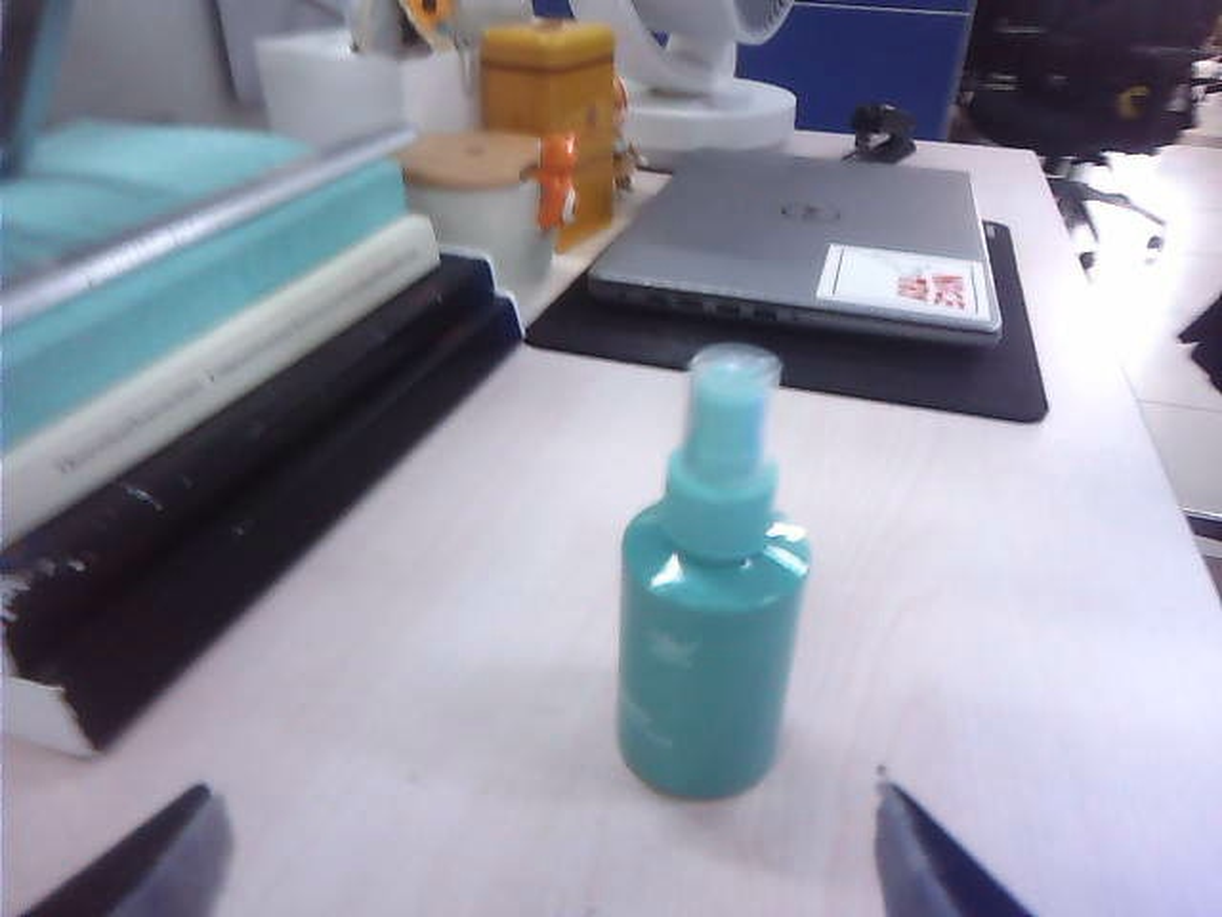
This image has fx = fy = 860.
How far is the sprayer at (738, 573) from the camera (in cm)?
20.5
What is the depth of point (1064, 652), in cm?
28.7
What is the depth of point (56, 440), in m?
0.254
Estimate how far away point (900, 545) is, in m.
0.332
